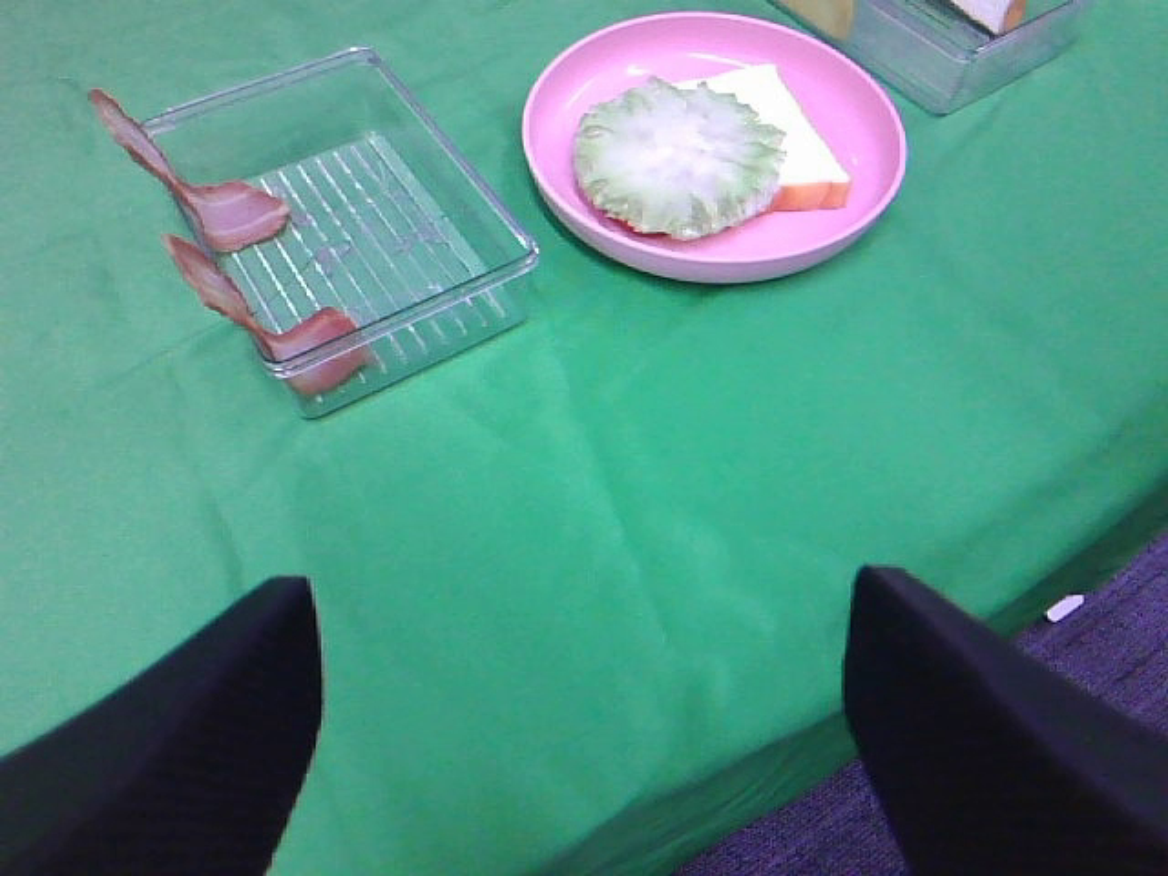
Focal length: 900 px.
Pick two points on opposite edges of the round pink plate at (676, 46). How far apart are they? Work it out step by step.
Real span ≈ 20.7 cm
Edges: (524, 147), (906, 147)
Apparent span = 906 − 524 = 382 px
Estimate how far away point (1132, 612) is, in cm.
109.7
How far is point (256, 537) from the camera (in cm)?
38.3
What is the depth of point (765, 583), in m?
0.37
